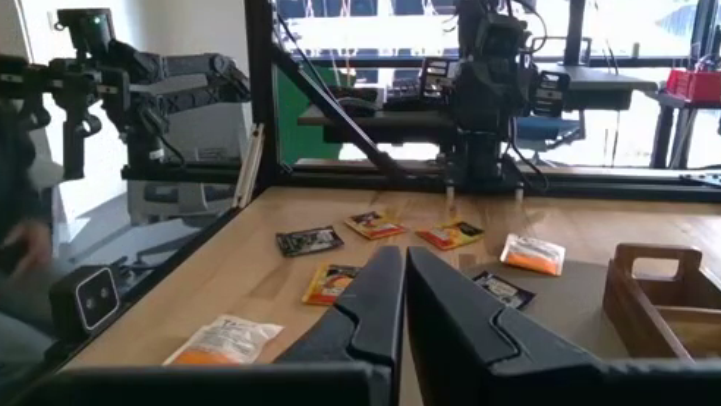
The surface at (598, 327) and the surface at (101, 362): distance?
A. 0.42 meters B. 0.20 meters C. 0.89 meters D. 0.09 meters
A
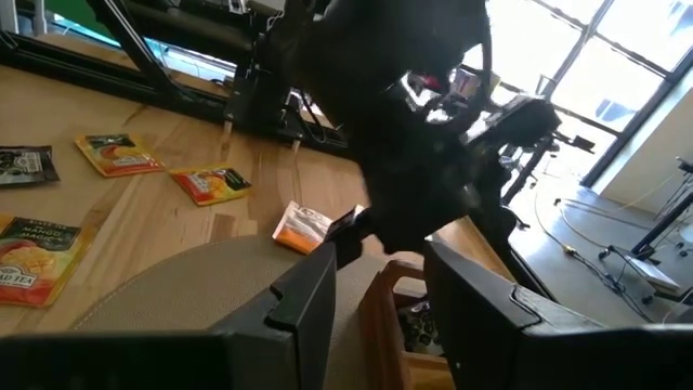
The surface at (586, 170) and the surface at (104, 173): distance?
A. 5.21 meters B. 11.36 meters
A
